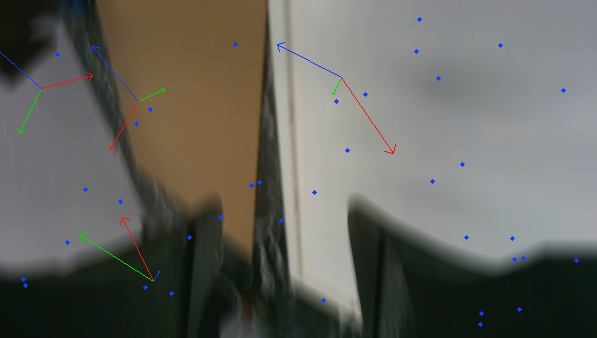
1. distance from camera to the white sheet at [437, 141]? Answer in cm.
22.0 cm
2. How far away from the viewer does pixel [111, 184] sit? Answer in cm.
63.7 cm
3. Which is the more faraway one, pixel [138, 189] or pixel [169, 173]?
pixel [138, 189]
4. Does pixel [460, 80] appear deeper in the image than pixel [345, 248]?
no
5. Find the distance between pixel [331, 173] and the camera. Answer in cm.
29.5 cm
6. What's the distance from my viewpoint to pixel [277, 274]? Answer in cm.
44.4 cm
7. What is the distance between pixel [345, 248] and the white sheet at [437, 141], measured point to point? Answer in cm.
15.9 cm
